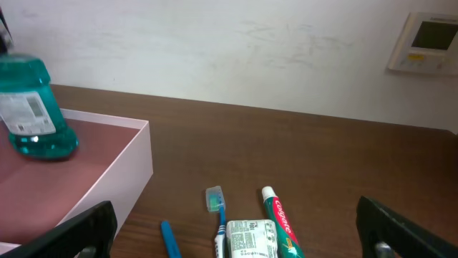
**Question:** If this image is rotated 90 degrees clockwise, would the red-and-green toothpaste tube at (288,244) end up below or above the gripper?
**Answer:** Below

**Question:** If a tool must reach the red-and-green toothpaste tube at (288,244) from the side not facing the blue mouthwash bottle at (44,139), is that left or right, from the camera's view?
**Answer:** Right

**Question:** Taking the blue mouthwash bottle at (44,139) as zero, is the gripper's sideways error toward the camera's left or right?
**Answer:** Right

